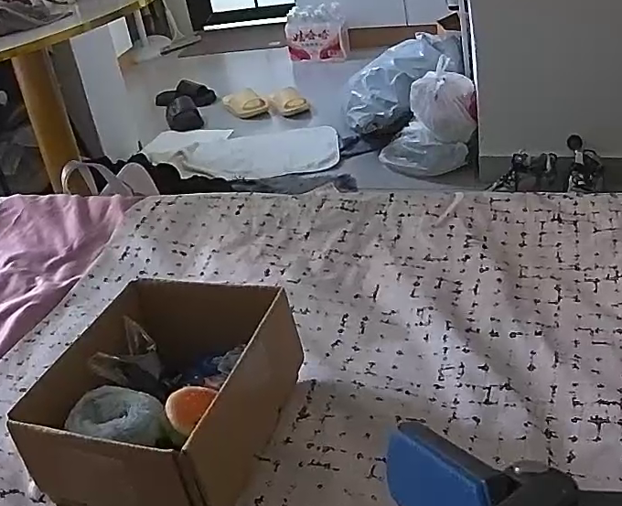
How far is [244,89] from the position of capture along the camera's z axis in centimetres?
266.2

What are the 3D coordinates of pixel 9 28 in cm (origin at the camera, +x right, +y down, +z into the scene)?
(-49.6, -38.6, 103.1)

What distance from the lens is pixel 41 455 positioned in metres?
0.455

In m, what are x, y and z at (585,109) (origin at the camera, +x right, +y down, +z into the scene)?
(0.730, -0.367, 1.660)

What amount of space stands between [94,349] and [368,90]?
5.147ft

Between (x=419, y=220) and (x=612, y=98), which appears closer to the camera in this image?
(x=419, y=220)

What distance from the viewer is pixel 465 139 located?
1.811m

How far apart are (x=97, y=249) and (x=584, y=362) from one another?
0.618 meters

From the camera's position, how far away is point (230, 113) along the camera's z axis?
2469mm

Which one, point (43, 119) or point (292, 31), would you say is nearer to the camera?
point (43, 119)

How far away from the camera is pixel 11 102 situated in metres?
1.618

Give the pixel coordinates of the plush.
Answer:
(188, 407)

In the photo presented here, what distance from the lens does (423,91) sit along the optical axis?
5.899 feet

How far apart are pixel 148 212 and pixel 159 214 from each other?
1.9 cm

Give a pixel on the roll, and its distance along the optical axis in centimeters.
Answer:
(115, 416), 50.0 centimeters

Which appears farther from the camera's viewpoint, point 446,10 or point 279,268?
point 446,10

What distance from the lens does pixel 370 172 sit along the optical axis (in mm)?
1919

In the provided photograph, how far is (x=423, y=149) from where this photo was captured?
1826mm

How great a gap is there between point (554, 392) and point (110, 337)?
39.5cm
